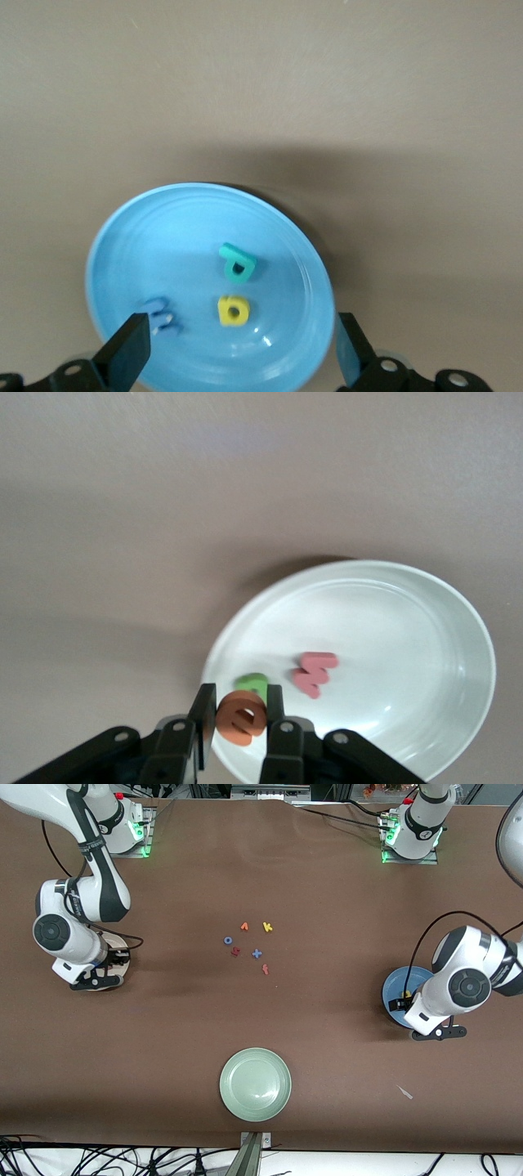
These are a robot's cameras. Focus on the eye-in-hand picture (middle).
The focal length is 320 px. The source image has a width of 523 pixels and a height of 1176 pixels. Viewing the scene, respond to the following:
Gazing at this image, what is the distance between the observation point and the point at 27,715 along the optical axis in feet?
0.78

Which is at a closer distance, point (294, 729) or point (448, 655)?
point (294, 729)

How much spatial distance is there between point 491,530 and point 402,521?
6.0 cm

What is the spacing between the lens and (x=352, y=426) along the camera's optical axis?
0.18m

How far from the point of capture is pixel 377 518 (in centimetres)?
20.0

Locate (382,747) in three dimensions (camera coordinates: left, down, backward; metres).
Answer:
(-0.095, 0.125, -0.249)

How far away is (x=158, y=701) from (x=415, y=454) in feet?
0.80

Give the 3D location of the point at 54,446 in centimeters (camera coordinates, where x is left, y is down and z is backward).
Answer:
(12.1, -8.3, -18.1)

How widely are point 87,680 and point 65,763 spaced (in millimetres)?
149

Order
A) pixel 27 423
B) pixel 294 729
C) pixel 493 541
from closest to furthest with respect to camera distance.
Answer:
pixel 294 729
pixel 27 423
pixel 493 541

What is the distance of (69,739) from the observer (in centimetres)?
24.5

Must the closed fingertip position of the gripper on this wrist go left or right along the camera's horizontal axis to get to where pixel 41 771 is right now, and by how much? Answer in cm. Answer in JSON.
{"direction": "left", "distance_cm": 5.6}

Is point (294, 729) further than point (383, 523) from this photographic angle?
No

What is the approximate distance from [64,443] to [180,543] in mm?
86

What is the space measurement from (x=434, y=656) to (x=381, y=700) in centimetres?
5.1

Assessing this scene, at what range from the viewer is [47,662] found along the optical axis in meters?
0.22

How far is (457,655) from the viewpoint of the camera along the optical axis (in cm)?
21.9

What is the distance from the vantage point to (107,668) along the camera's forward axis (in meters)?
0.23

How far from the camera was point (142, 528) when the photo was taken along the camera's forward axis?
0.20 metres

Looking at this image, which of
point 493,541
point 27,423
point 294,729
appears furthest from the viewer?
point 493,541

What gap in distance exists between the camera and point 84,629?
21.7 cm

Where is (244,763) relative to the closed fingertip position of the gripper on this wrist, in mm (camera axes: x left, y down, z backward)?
(3, 72, -73)

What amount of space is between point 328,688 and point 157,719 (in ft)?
0.44

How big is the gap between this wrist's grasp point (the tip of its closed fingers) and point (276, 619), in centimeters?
6.5

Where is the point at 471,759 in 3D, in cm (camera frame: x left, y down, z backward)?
(-17.6, 14.4, -26.5)

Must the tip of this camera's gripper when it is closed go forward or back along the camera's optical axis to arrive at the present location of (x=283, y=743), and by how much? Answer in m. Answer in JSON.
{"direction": "back", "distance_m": 0.055}

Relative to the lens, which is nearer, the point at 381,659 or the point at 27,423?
the point at 27,423
